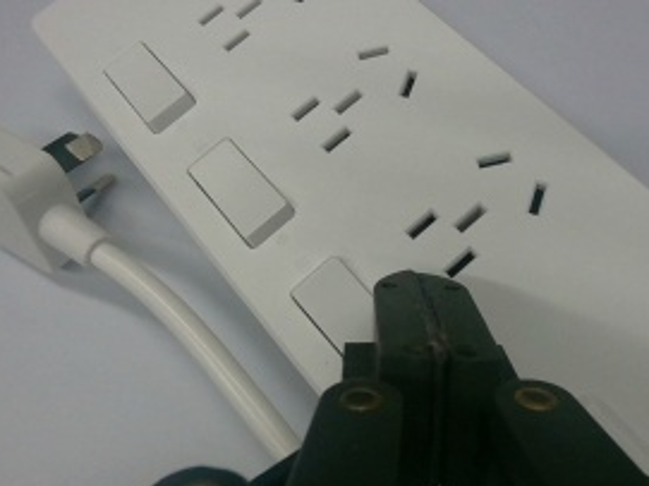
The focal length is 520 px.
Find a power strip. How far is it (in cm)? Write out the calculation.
Pixel: (348, 154)
Opposite edges: (304, 372), (532, 97)
Apparent span = sqrt((532 - 304)^2 + (372 - 97)^2) = 357 px
Actual span: about 8.4 cm
Depth = focal length * actual span / apparent span = 520 * 8.4 / 357 = 12.2 cm
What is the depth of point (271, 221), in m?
0.123
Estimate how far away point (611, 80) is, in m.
0.150
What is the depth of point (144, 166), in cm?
13.4
